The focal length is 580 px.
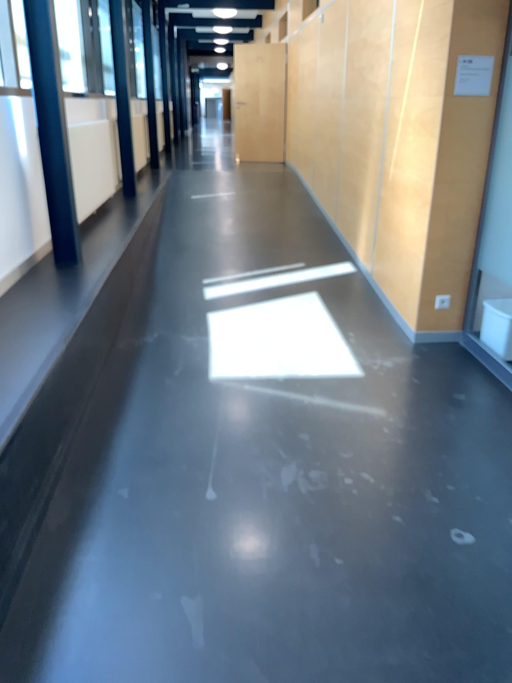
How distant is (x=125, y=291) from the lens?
14.3ft

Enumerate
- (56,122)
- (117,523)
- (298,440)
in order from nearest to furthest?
(117,523) < (298,440) < (56,122)

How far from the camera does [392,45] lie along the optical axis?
4.16 m

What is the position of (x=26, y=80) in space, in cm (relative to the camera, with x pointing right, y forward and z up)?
(-141, 357, 157)

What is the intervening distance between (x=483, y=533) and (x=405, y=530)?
0.96 ft

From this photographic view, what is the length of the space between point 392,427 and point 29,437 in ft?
5.68

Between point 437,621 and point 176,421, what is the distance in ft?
5.10

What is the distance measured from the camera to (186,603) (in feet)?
6.12

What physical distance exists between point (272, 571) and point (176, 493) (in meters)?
0.57

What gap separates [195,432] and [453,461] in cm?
122

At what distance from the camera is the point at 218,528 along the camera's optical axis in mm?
2207

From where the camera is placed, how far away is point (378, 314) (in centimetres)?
440

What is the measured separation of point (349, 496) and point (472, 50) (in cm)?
262

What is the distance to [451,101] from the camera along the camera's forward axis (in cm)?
338

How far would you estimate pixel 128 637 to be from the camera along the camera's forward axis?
1.74 meters

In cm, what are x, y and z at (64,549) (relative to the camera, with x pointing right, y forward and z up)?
(-69, 209, -78)

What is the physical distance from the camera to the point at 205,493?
2.40 meters

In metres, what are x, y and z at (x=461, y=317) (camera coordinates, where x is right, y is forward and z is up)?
(1.41, 3.92, 0.11)

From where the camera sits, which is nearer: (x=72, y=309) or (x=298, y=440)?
(x=298, y=440)

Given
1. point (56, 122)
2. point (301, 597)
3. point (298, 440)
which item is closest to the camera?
point (301, 597)

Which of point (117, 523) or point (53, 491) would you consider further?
point (53, 491)

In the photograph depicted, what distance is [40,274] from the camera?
365cm

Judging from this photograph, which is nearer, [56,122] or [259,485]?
[259,485]
